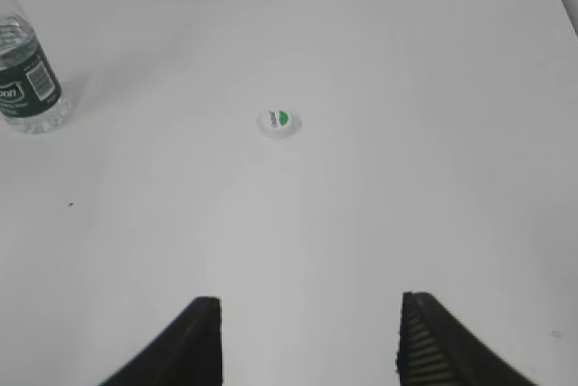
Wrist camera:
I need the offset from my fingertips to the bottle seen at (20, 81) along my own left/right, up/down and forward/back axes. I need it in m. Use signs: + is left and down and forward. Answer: [+0.240, -0.003, +0.351]
